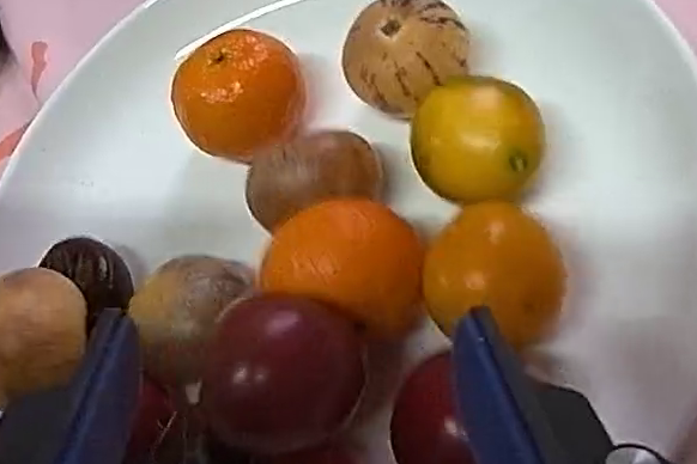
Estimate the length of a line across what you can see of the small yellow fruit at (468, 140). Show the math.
Real size ≈ 3.7 cm
Edges: (411, 140), (544, 140)
Size in pixels = 544 - 411 = 133 px
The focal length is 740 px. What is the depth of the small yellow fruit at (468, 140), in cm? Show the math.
Distance = focal length · real size / size in pixels = 740 · 3.7 / 133 = 20.6 cm
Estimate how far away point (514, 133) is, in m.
0.193
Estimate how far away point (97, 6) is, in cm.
34.9
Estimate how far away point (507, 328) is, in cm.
17.0
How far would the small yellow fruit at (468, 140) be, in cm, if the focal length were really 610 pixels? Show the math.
Distance = focal length · real size / size in pixels = 610 · 3.7 / 133 = 17.0 cm
